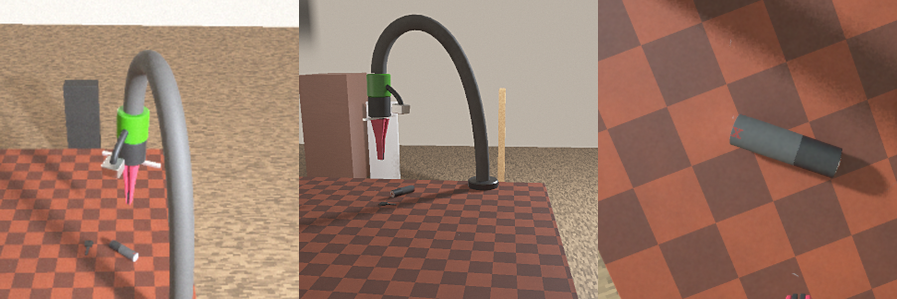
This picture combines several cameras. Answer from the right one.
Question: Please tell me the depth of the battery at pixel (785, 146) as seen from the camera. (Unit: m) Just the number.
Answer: 0.209

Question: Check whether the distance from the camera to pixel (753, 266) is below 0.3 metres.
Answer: Yep.

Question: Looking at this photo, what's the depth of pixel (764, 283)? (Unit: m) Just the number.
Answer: 0.240

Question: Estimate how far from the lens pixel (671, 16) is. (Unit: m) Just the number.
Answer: 0.237

